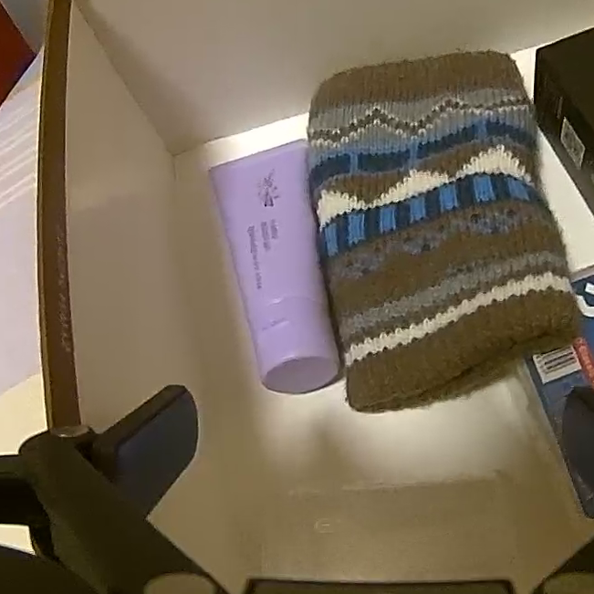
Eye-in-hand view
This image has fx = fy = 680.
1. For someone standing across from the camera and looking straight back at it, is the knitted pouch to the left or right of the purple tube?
left
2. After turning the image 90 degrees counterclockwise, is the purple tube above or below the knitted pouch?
below
